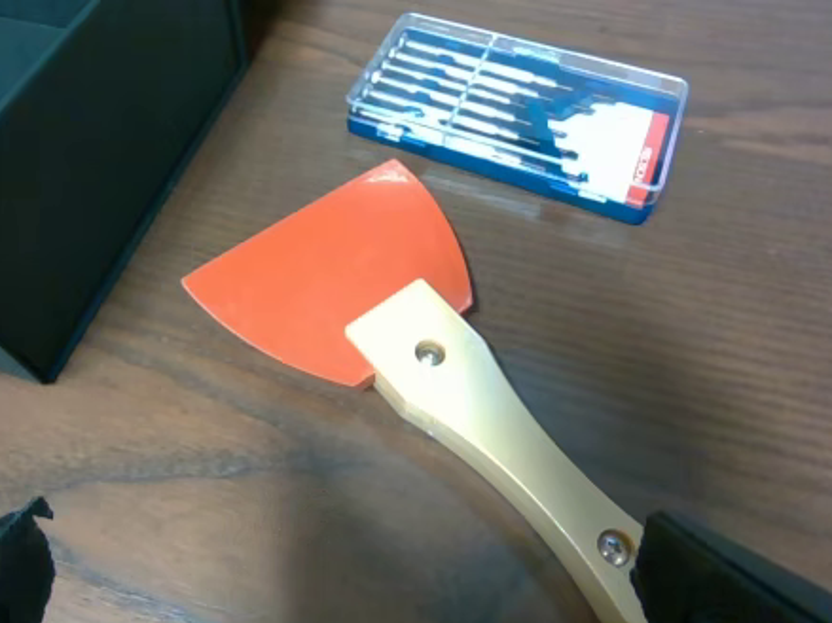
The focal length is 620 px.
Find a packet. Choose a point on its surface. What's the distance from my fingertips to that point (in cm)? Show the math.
Where the fingertips would meet: at (336, 563), depth: about 9.5 cm
Packet: at (524, 116), depth: about 26.3 cm
Ahead = object depth - fingertip depth = 26.3 - 9.5 = 16.8 cm
Right of the fingertips: about 8.0 cm
Down from the fingertips: about -13.0 cm
Straight-line distance = sqrt(ahead^2 + right^2 + down^2) = sqrt(16.8^2 + 8.0^2 + (-13.0)^2) = 22.7 cm
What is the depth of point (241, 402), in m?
0.205
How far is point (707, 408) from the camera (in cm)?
20.0
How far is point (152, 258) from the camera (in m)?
0.235
